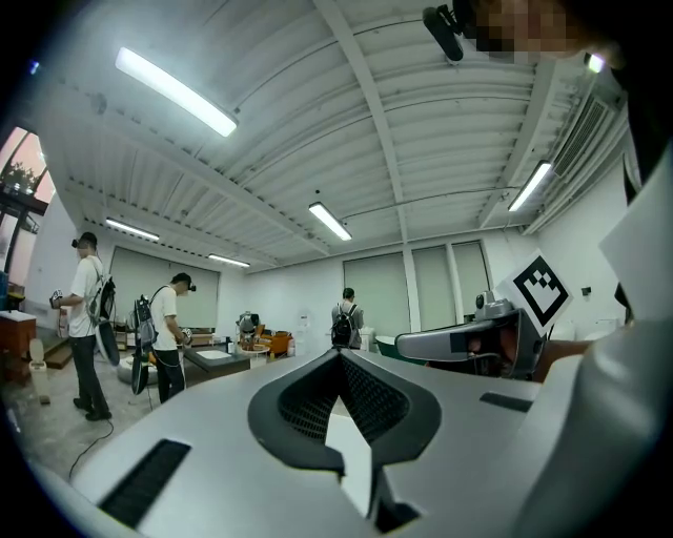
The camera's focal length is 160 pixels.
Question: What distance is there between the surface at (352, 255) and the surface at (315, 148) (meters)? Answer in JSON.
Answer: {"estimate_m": 2.98}

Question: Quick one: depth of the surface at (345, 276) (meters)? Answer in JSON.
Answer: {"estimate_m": 4.26}

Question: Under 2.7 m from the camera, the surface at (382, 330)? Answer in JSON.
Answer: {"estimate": false}

